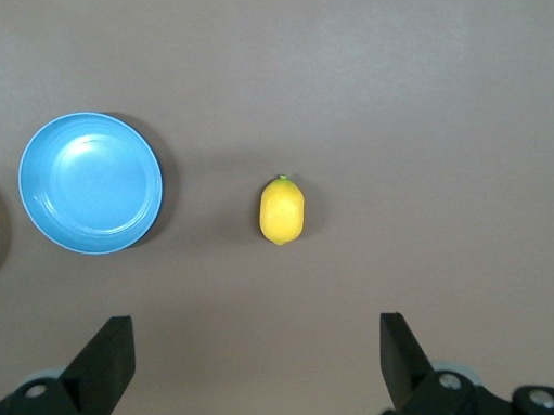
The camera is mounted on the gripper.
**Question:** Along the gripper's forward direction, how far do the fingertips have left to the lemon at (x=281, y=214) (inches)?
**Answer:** 14.6 in

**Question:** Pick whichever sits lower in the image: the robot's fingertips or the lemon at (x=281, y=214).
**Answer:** The robot's fingertips

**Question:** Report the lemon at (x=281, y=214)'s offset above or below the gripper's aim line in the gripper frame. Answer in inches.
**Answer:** Down 1.7 in

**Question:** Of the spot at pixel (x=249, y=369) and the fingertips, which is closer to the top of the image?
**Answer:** The fingertips

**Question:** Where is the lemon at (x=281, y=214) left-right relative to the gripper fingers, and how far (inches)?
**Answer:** Right 0.4 in

